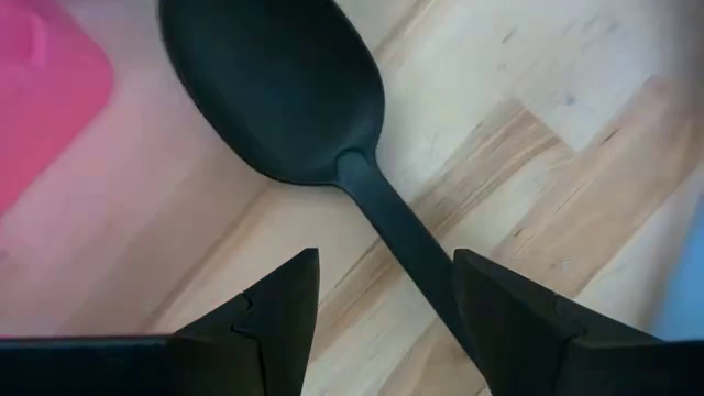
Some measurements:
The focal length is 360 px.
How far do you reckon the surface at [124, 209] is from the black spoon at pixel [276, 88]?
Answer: 93 millimetres
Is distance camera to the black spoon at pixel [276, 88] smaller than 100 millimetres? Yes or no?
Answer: no
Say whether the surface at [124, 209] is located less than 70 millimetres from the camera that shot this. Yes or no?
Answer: no
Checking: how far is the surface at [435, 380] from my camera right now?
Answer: 166 millimetres
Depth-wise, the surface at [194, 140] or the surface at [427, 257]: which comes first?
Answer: the surface at [427, 257]
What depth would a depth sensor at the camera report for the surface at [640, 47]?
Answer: 158 millimetres
